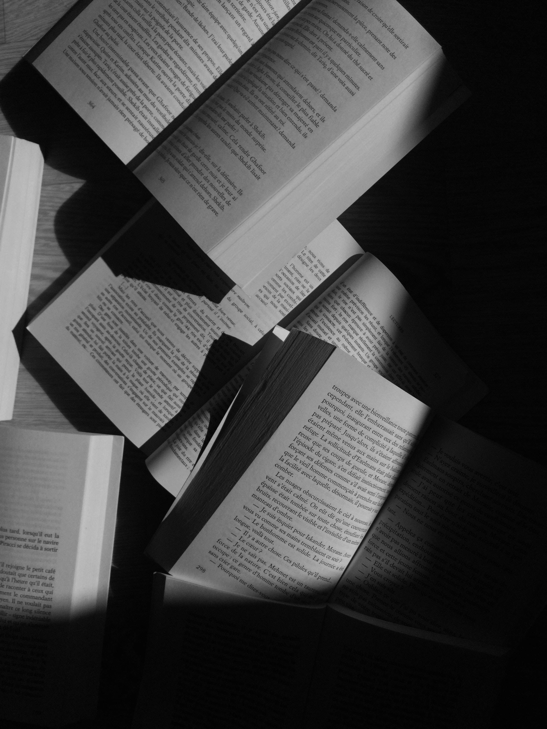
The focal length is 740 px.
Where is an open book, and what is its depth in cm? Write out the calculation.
Location: (221, 328)
Edges: (28, 328), (430, 328)
Size in pixels = 430 - 28 = 402 px
Real size ~ 26.5 cm
Distance from the camera = focal length * real size / size in pixels = 740 * 26.5 / 402 = 48.8 cm
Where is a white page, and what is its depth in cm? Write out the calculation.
Location: (165, 334)
Edges: (66, 369), (358, 250)
Size in pixels = sqrt((358 - 66)**2 + (369 - 250)**2) = 315 px
Real size ~ 20.9 cm
Distance from the camera = focal length * real size / size in pixels = 740 * 20.9 / 315 = 49.1 cm
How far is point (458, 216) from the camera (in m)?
0.497
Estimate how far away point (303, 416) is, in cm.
45.8
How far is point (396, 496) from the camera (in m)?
0.467
